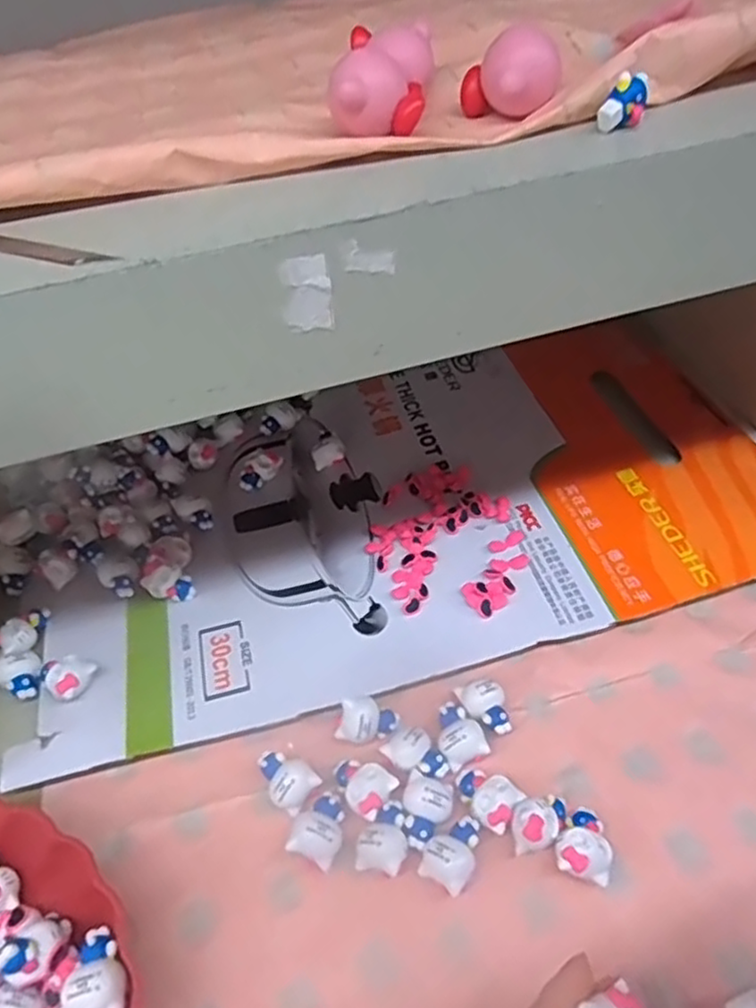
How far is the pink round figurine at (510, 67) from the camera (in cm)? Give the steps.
Endpoints: (462, 80), (560, 79)
Real size ≈ 3.6 cm
Apparent size = √((560 - 462)² + (80 - 79)²) = 98 px
Focal length ≈ 700 px
Distance = focal length × real size / apparent size = 700 × 3.6 / 98 = 25.7 cm
